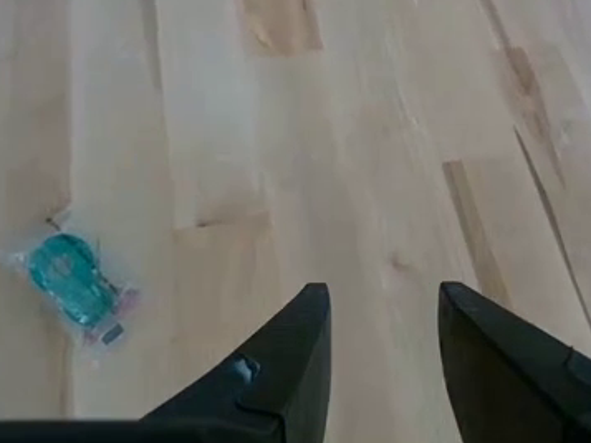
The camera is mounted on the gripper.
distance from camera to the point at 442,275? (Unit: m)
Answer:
Around 0.240 meters.
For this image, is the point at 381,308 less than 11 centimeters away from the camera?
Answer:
No.
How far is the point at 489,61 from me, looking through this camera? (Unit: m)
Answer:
Around 0.287 meters.
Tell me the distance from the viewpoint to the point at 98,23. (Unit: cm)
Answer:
Around 30.4 centimeters.
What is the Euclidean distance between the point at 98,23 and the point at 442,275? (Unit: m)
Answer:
Around 0.228 meters.
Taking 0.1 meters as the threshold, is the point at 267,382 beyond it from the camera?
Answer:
No.
